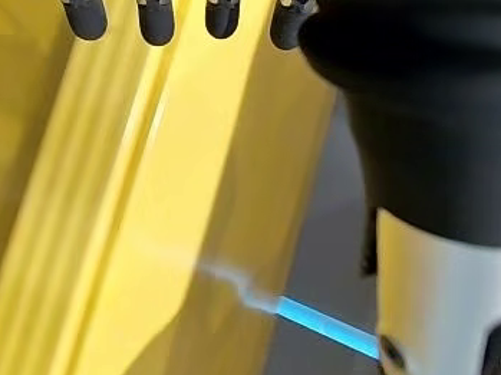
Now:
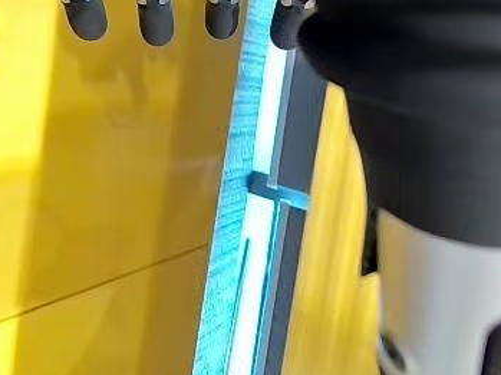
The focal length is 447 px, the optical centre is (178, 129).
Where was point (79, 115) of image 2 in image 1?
out of view
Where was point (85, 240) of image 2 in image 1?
out of view
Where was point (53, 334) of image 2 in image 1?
out of view
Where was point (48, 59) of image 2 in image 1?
out of view
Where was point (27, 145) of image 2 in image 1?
out of view
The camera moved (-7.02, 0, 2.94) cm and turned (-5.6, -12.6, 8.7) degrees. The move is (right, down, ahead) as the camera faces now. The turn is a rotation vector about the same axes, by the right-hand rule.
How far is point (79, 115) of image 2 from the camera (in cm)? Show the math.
In image 1: out of view, so can't triangulate
Depth ≈ 45.9 cm
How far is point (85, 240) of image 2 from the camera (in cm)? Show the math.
In image 1: out of view, so can't triangulate
Depth ≈ 50.1 cm
